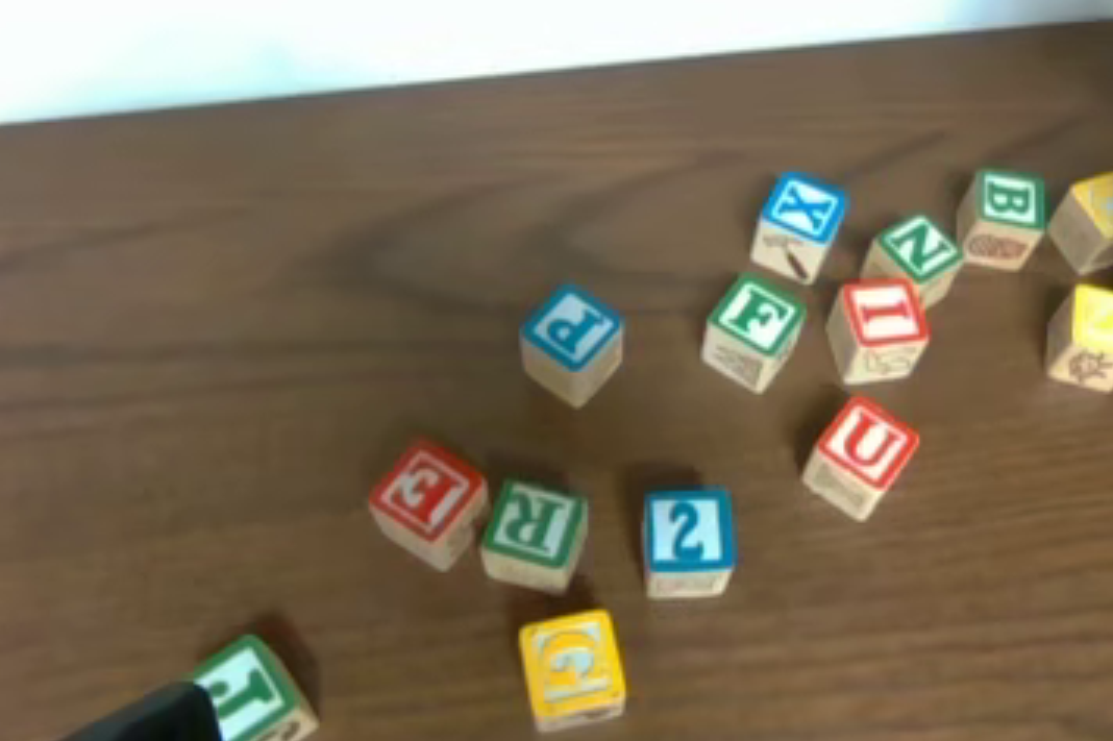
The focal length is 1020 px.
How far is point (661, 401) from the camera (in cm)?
41.3
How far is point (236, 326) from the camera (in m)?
0.41
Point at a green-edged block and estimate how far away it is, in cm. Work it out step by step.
Position in the image: (539, 514)
Opposite edges: (493, 514), (581, 537)
Size in pixels = √((581 - 493)² + (537 - 514)²) = 91 px
Actual size ≈ 3.1 cm
Distance from the camera = focal length × actual size / size in pixels = 1020 × 3.1 / 91 = 34.7 cm
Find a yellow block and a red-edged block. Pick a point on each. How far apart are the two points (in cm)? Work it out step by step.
Yellow block: at (573, 664), depth ≈ 32.9 cm
Red-edged block: at (426, 504), depth ≈ 35.1 cm
Difference across the image ≈ 7.3 cm
Depth difference = 35.1 - 32.9 = 2.2 cm
Total distance = √(difference across the image² + depth difference²) = √(7.3² + 2.2²) = 7.6 cm
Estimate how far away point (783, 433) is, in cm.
41.1
